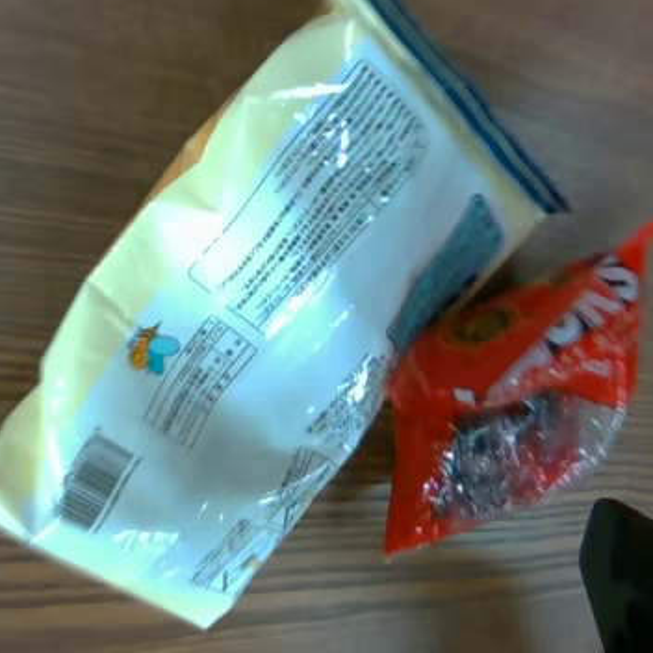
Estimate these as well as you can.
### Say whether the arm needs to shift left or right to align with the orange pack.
right

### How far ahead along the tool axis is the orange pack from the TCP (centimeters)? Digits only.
10.7

